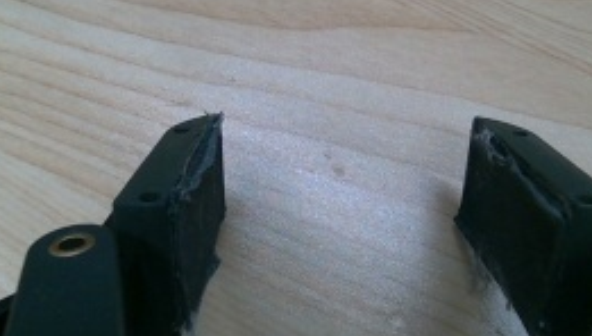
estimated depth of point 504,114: 12.0 centimeters
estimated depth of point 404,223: 10.8 centimeters
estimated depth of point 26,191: 11.2 centimeters
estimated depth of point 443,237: 10.7 centimeters
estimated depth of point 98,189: 11.2 centimeters
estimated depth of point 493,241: 8.7 centimeters
